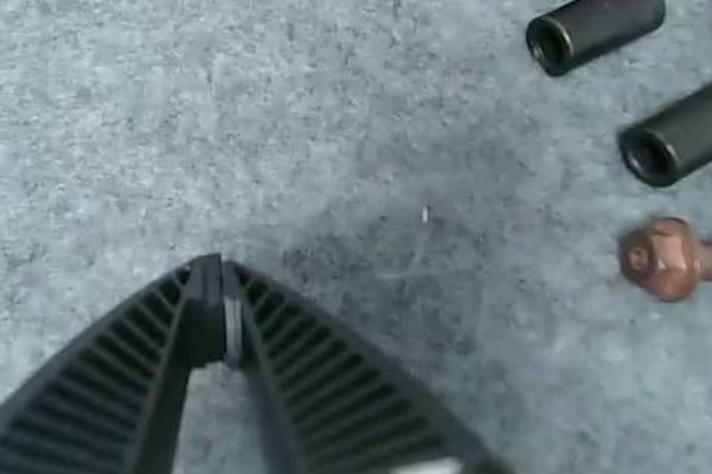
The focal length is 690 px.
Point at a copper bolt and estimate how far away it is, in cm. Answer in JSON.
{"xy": [665, 257], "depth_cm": 16.1}
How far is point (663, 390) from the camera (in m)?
0.164
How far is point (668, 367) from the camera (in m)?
0.166
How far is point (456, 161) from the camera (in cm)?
18.8
